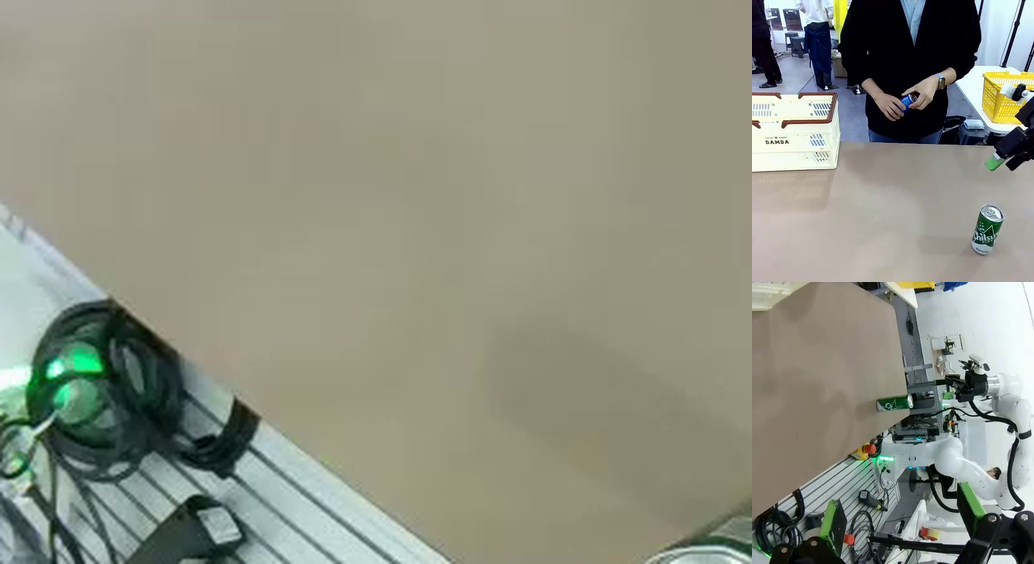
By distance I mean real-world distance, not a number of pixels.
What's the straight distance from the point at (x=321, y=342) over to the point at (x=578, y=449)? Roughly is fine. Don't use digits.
sixteen centimetres
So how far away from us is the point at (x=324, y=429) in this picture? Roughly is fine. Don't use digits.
fifty-one centimetres
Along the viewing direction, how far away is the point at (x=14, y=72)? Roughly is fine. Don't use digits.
sixty-eight centimetres
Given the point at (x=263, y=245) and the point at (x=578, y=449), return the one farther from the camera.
the point at (x=263, y=245)
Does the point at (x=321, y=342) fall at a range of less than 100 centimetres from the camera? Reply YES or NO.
YES
